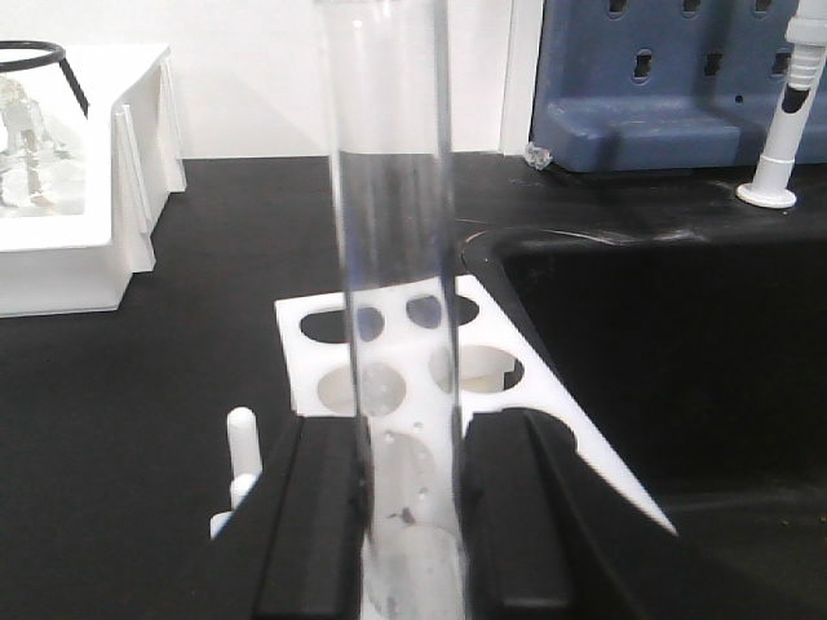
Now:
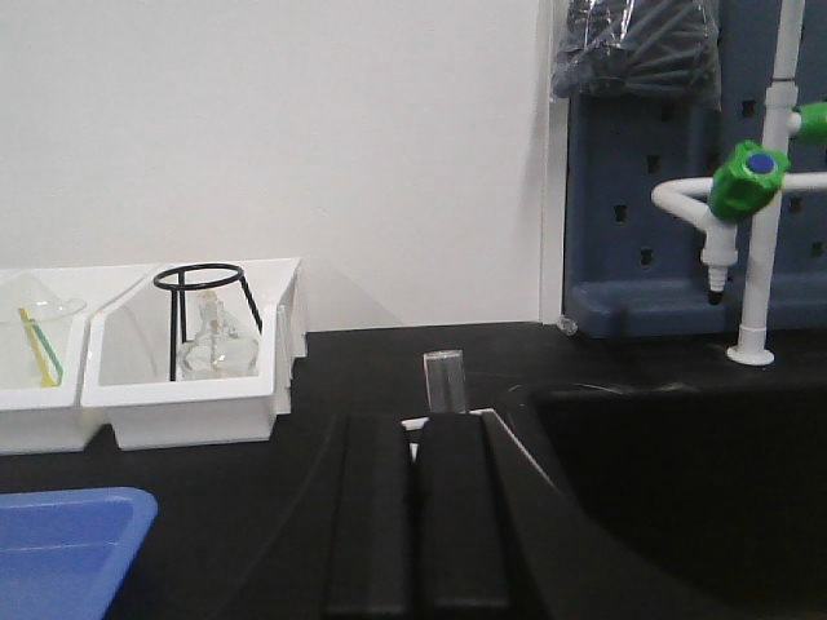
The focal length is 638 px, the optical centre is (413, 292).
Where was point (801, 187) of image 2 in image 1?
out of view
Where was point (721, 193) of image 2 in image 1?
out of view
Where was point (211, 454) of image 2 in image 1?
[26, 331]
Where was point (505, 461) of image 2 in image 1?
on the gripper
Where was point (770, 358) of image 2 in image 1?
[792, 199]
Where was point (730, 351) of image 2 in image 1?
[742, 191]
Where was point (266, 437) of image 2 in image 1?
[115, 305]
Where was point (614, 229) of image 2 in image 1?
[608, 23]
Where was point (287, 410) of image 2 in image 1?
[148, 266]
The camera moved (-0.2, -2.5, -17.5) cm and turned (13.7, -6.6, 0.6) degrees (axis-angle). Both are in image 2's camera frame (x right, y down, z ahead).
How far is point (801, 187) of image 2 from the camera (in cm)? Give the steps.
In image 1: out of view, so can't triangulate
Estimated depth ≈ 60.9 cm
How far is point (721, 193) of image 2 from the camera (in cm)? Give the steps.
In image 1: out of view, so can't triangulate
Estimated depth ≈ 44.4 cm
